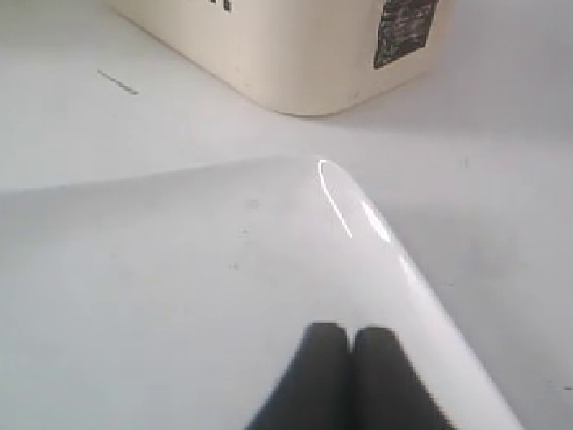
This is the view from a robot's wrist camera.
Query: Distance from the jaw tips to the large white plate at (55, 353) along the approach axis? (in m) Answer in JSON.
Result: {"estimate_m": 0.168}
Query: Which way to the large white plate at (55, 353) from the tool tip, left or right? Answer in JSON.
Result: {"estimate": "left"}
